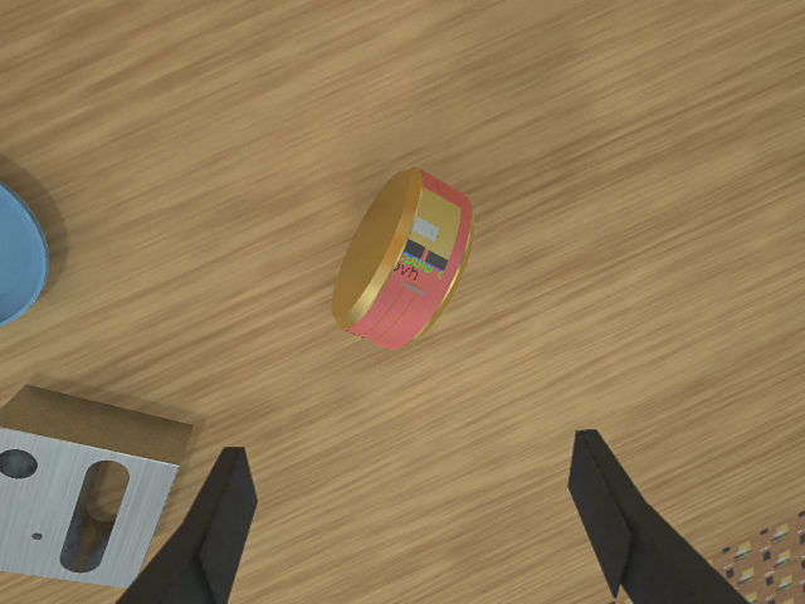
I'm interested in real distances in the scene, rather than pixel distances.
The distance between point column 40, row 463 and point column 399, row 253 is 21.6 centimeters.
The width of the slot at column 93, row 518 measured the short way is 2.1 centimeters.
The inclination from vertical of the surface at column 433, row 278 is 80 deg.
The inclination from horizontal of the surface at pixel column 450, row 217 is 48 deg.
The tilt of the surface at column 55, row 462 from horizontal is 0 deg.
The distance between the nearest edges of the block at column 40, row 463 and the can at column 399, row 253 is 11.9 centimeters.
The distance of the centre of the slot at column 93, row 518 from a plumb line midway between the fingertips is 19.4 centimeters.
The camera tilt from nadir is 24 deg.
